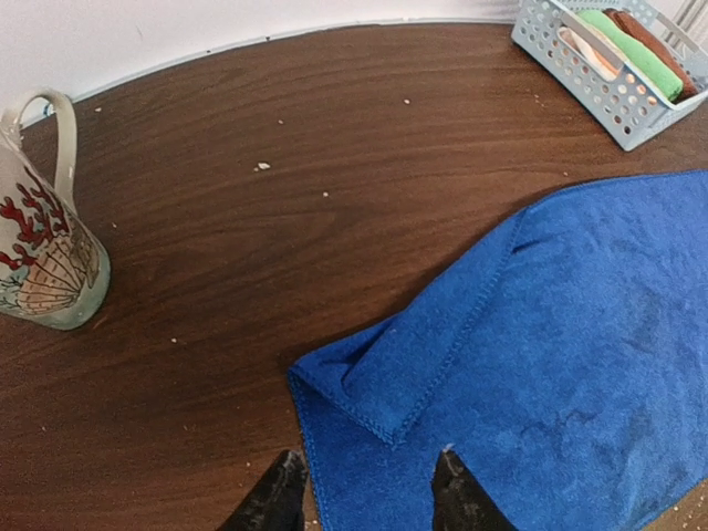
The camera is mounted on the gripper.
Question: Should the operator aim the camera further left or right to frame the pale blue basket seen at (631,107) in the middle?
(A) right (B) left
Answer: A

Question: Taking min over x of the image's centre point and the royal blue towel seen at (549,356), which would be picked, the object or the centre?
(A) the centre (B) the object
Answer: A

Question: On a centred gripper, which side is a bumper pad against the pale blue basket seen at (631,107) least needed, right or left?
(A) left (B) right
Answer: A

